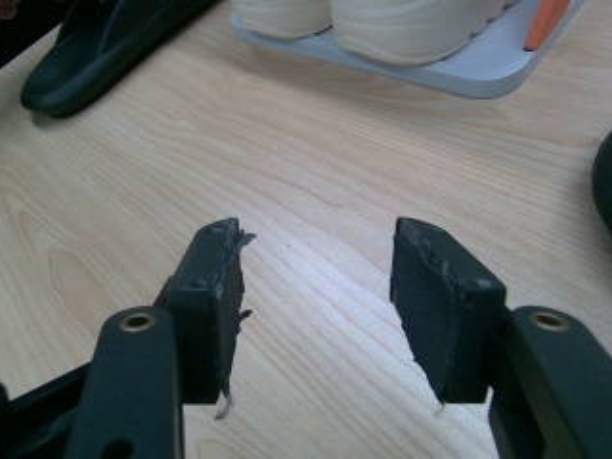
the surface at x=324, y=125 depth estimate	263 mm.
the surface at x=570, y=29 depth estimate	253 mm.
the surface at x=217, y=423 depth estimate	179 mm.
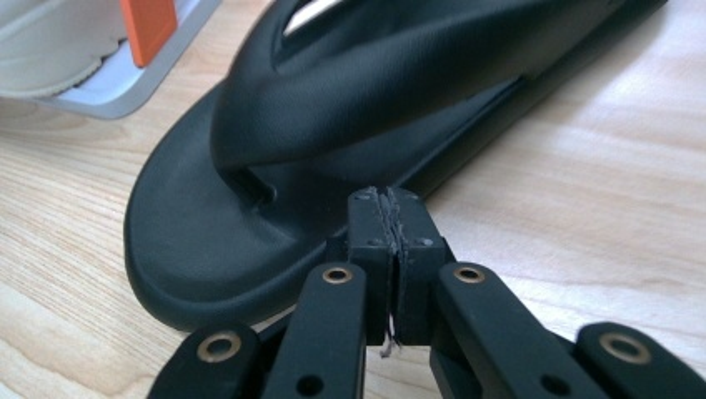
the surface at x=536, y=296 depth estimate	122 mm.
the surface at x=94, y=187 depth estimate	192 mm.
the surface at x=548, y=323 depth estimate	118 mm.
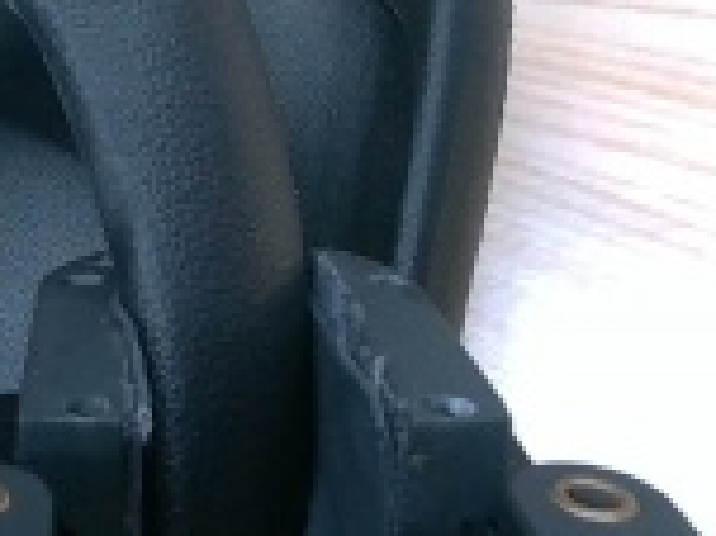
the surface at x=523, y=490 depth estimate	77 mm.
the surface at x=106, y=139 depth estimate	87 mm.
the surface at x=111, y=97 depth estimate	87 mm.
